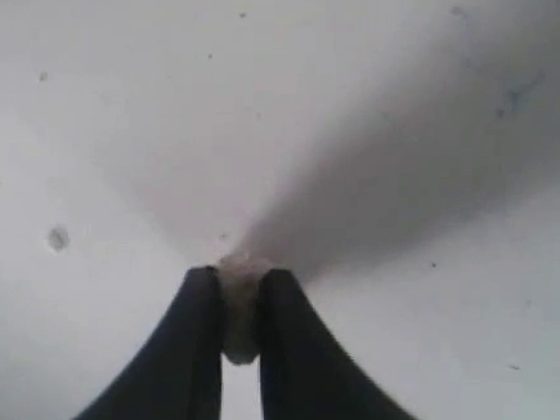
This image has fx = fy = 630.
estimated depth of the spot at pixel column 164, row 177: 0.126 meters
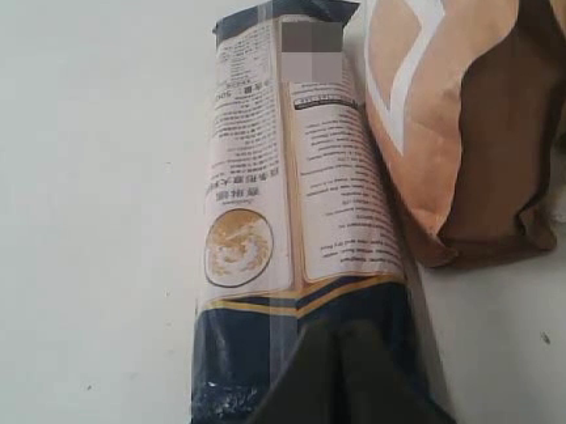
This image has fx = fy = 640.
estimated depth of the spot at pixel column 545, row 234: 0.275 meters
